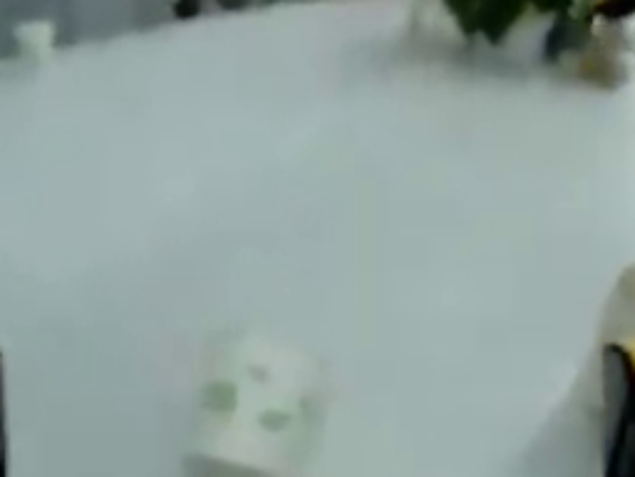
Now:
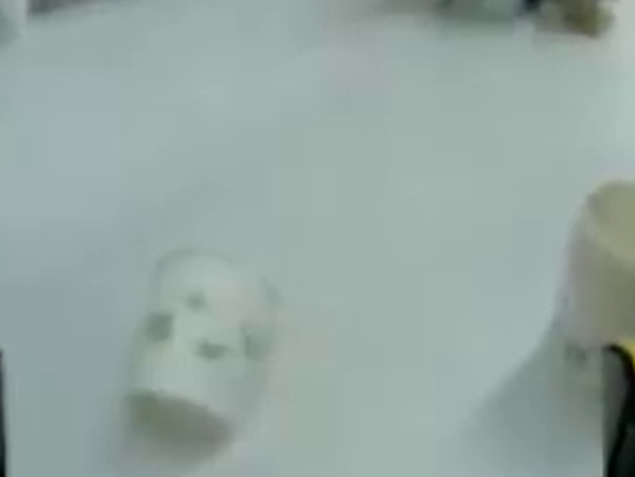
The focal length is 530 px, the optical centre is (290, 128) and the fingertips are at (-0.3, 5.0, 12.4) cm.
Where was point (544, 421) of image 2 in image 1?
[568, 474]
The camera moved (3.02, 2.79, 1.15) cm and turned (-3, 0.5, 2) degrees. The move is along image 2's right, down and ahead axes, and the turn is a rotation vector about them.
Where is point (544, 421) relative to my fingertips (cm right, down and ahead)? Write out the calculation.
Match in image 1: (568, 474)
Lens distortion: too large to triangulate
Estimated depth ≈ 23.2 cm
Right of the camera ≈ 13.8 cm
Down from the camera ≈ 15.9 cm
Offset = (right, down, depth) - fingertips = (13.8, 15.9, 23.2) - (-0.3, 5.0, 12.4) = (14.1, 10.9, 10.8) cm
Is that point where the fingertips would close? no
